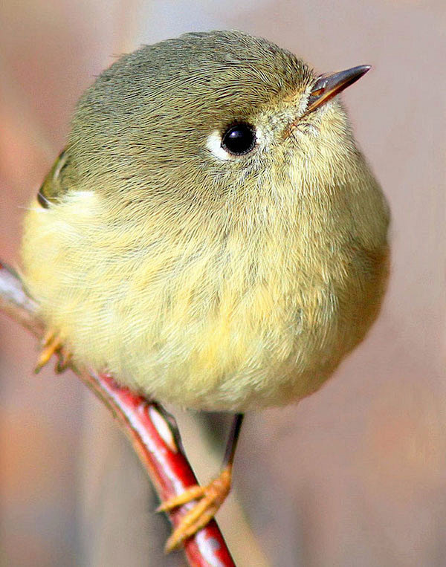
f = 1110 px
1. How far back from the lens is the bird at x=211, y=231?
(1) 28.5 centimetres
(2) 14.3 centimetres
(2)
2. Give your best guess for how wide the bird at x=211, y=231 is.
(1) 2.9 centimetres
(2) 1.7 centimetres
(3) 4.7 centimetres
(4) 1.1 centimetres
(3)
